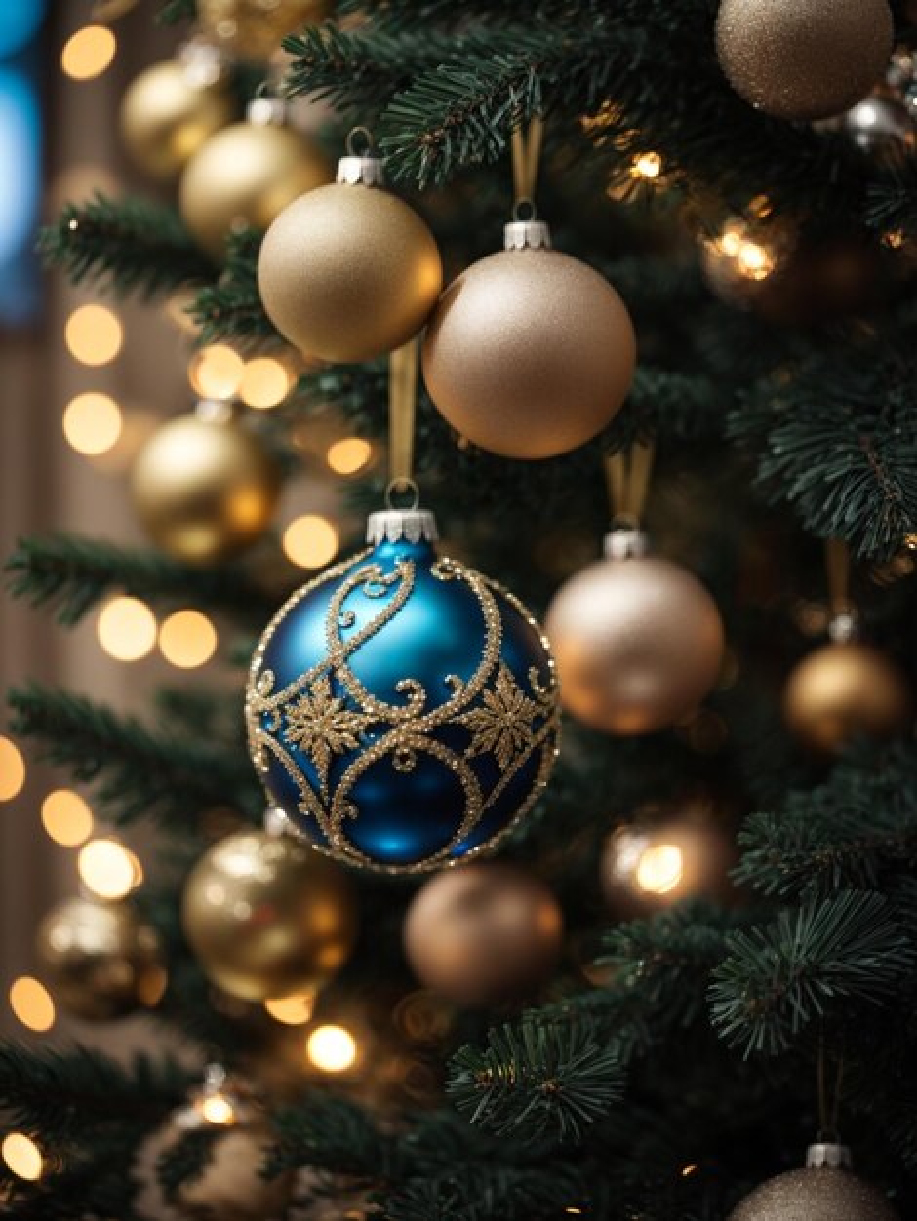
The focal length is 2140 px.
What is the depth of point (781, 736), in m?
0.75
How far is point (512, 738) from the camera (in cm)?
57.8
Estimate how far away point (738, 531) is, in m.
0.78
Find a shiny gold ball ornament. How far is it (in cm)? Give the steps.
Position in the image: (529, 350)
Edges: (521, 457), (539, 221)
Apparent size = sqrt((539 - 521)^2 + (457 - 221)^2) = 237 px
Physical size ≈ 6.4 cm
Distance from the camera = focal length * physical size / apparent size = 2140 * 6.4 / 237 = 57.8 cm
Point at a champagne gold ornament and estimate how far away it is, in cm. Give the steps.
Position in the image: (350, 268)
Edges: (330, 359), (373, 157)
Apparent size = sqrt((373 - 330)^2 + (359 - 157)^2) = 207 px
Physical size ≈ 5.6 cm
Distance from the camera = focal length * physical size / apparent size = 2140 * 5.6 / 207 = 57.9 cm
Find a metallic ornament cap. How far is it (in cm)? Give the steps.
Position in the image: (400, 525)
Edges: (367, 527), (436, 525)
Apparent size = sqrt((436 - 367)^2 + (527 - 525)^2) = 69 px
Physical size ≈ 1.9 cm
Distance from the camera = focal length * physical size / apparent size = 2140 * 1.9 / 69 = 58.9 cm
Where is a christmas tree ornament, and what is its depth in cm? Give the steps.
Position in the image: (402, 695)
Edges: (398, 352), (406, 870)
Apparent size = sqrt((406 - 398)^2 + (870 - 352)^2) = 518 px
Physical size ≈ 14.0 cm
Distance from the camera = focal length * physical size / apparent size = 2140 * 14.0 / 518 = 57.8 cm
